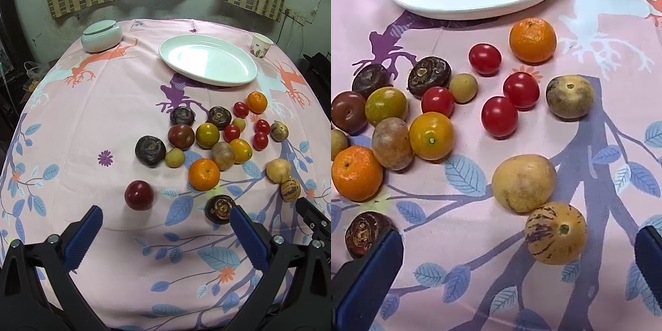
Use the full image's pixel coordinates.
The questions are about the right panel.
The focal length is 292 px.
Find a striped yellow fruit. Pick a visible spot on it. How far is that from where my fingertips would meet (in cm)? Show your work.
Where the fingertips would meet: pixel (523, 229), depth ≈ 12.9 cm
Striped yellow fruit: pixel (555, 233), depth ≈ 17.5 cm
Ahead = object depth - fingertip depth = 17.5 - 12.9 = 4.6 cm
Right of the fingertips ≈ 2.1 cm
Down from the fingertips ≈ 1.6 cm
Distance = √(ahead² + right² + down²) = √(4.6² + 2.1² + 1.6²) = 5.3 cm
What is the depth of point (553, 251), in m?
0.173
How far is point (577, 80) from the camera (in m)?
0.242
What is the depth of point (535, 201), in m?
0.189
